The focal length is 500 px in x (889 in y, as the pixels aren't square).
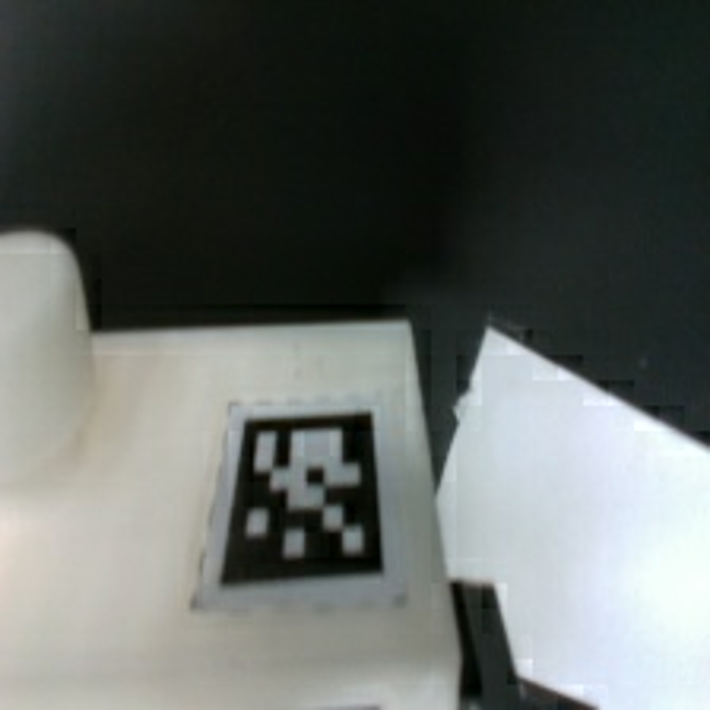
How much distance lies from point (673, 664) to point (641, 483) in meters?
0.040

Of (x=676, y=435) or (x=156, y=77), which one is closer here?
(x=156, y=77)

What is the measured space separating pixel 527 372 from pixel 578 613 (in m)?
0.046

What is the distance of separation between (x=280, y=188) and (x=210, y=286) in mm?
19

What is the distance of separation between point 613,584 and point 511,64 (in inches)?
3.18

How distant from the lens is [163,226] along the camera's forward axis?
0.097 m

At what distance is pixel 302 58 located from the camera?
0.088 meters

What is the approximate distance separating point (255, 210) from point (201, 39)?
0.019 m

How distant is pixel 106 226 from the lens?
0.097m

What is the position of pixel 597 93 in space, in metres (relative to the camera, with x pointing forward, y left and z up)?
(0.090, -0.043, 0.026)

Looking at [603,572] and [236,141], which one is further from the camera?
[603,572]

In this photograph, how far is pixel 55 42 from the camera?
0.086m

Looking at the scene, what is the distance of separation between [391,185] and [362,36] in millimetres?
16

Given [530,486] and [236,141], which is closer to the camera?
[236,141]

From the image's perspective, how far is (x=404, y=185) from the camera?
0.095 m

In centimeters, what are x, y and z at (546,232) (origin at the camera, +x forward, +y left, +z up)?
(9.8, -3.6, 1.3)

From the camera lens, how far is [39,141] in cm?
9.1

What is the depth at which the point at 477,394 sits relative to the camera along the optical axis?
0.358ft

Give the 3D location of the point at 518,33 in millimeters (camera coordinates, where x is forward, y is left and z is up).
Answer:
(87, -27, 31)

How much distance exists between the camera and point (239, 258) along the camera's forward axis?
3.90 inches

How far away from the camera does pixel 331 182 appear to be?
0.310ft
